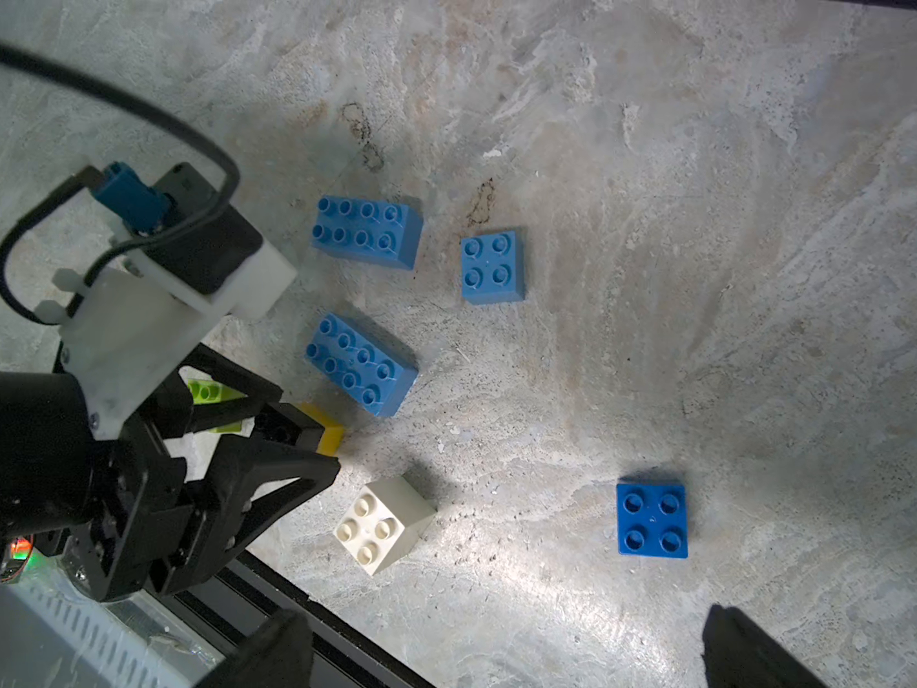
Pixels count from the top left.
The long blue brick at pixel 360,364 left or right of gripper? left
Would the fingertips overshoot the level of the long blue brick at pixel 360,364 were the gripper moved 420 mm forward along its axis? yes
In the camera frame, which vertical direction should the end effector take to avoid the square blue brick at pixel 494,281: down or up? down
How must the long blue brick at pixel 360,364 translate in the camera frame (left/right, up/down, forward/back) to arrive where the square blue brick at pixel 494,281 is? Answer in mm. right 78, up 41 and back 18
